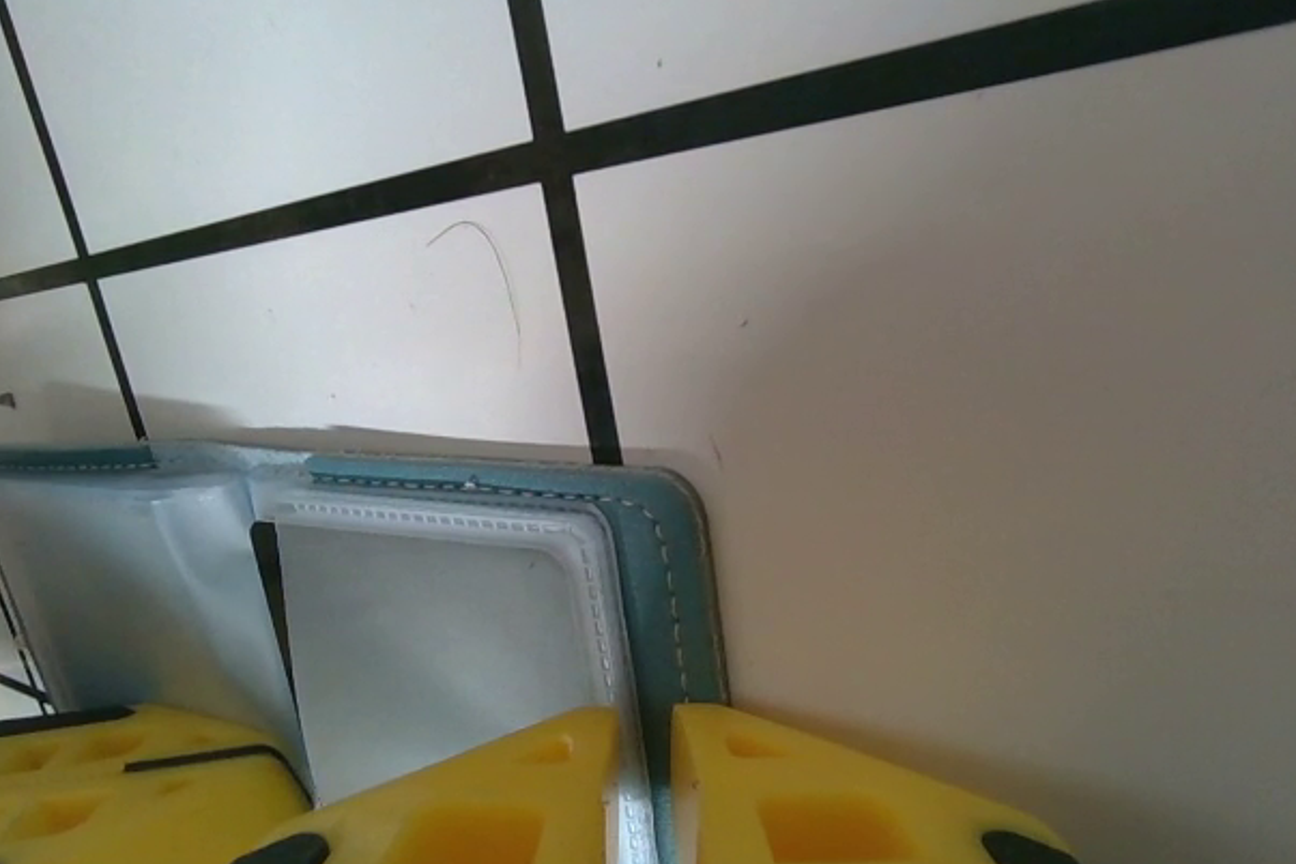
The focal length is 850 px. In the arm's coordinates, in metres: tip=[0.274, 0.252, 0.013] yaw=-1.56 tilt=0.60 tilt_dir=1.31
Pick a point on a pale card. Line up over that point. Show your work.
Pale card: pixel (430, 656)
Going straight down, the gripper lands at: (654, 750)
Gap right in the picture ~ -0.029 m
Gap up in the picture ~ 0.005 m
Picture right, in the arm's axes = (cos(yaw), sin(yaw)) = (cos(-1.56), sin(-1.56)) = (0.011, -1.000)
Picture up, in the arm's axes = (-sin(yaw), cos(yaw)) = (1.000, 0.011)
Move = gap right * picture right + gap up * picture up = -0.029 * (0.011, -1.000) + 0.005 * (1.000, 0.011) = (0.005, 0.029) m
New position = tip + move = (0.274, 0.252) + (0.005, 0.029) = (0.279, 0.281) m
Length of the move = sqrt(0.005**2 + 0.029**2) = 0.029 m
Lined up already (within 0.02 m)? 0.029 >= 0.02, so no
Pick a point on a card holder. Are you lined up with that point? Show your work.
Card holder: pixel (667, 555)
Going straight down, the gripper lands at: (654, 750)
Gap right in the picture ~ 0.001 m
Gap up in the picture ~ 0.024 m
Picture right, in the arm's axes = (cos(yaw), sin(yaw)) = (cos(-1.56), sin(-1.56)) = (0.011, -1.000)
Picture up, in the arm's axes = (-sin(yaw), cos(yaw)) = (1.000, 0.011)
Move = gap right * picture right + gap up * picture up = 0.001 * (0.011, -1.000) + 0.024 * (1.000, 0.011) = (0.024, -0.001) m
New position = tip + move = (0.274, 0.252) + (0.024, -0.001) = (0.298, 0.251) m
Length of the move = sqrt(0.024**2 + (-0.001)**2) = 0.024 m
Lined up (within 0.02 m)? 0.024 >= 0.02, so no
